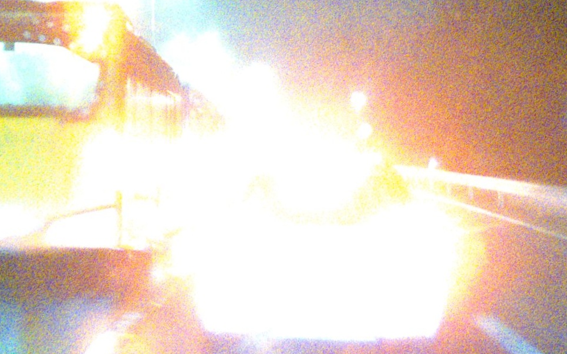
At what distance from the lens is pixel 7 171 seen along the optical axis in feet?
34.3

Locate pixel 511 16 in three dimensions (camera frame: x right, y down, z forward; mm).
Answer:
(7646, -5122, 31460)

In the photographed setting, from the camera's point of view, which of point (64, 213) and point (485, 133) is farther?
point (485, 133)

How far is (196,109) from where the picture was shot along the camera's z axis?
1869 centimetres

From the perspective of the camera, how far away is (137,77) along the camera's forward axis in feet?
34.5

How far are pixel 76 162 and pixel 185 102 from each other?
24.0 feet

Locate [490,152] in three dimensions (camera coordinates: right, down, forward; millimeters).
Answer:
(9240, -1031, 41971)

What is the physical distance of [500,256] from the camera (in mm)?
14496

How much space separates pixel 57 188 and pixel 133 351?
3.62m

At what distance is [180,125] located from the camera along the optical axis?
1763 centimetres

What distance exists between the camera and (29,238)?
34.5ft

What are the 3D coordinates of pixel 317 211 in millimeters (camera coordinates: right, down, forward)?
(231, 221, 6301)

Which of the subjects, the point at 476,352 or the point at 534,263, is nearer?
the point at 476,352

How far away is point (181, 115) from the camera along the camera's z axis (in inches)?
699

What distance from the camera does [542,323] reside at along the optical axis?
873 cm

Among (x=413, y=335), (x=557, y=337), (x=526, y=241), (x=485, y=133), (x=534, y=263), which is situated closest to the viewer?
(x=413, y=335)

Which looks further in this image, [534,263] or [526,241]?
[526,241]

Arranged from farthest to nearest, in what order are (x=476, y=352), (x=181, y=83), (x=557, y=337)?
1. (x=181, y=83)
2. (x=557, y=337)
3. (x=476, y=352)

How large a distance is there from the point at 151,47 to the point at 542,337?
311 inches

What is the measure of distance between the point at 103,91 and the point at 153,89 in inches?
97.1

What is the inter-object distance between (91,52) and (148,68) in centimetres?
178

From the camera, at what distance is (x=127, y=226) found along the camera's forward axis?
1068 centimetres

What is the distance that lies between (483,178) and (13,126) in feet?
116
